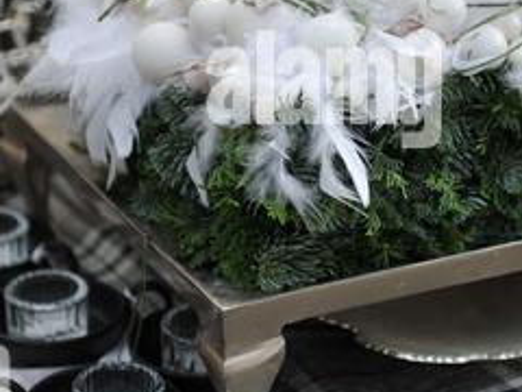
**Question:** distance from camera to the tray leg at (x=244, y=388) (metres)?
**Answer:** Close to 1.655 m.

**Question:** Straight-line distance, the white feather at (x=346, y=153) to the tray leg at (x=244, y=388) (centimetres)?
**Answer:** The distance is about 17.5 cm.

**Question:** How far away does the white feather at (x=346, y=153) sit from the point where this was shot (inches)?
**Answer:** 64.5 in.

